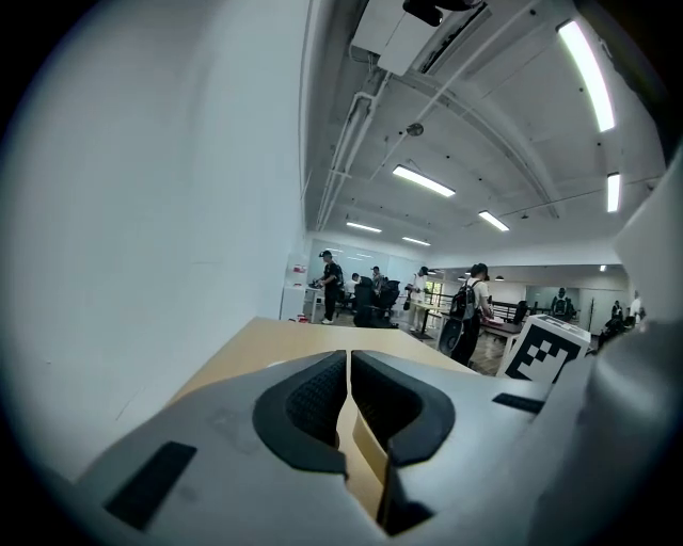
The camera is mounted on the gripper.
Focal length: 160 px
From the camera's viewpoint, is the spot at x=364, y=140 closer in than the spot at x=455, y=355? Answer yes or no.
Answer:
no
So is the spot at x=380, y=316 further from the camera than 7m, would you say? Answer yes or no.
Answer:
no
please estimate depth for the spot at x=427, y=258
Answer:
around 4.81m
Please estimate how far the spot at x=364, y=140 lies from the spot at x=427, y=258.
Answer:
around 3.87m
Please tell me the depth of the spot at x=381, y=187 as seen from the camera.
Answer:
around 3.64m
How far does the spot at x=399, y=314 lie from the point of view of this shot?
Answer:
around 5.05m
how far is it the spot at x=399, y=314 to the spot at x=455, y=355
Answer:
around 3.53m
From this vantage point, how far off is the spot at x=465, y=331?
Answer:
around 1.51m
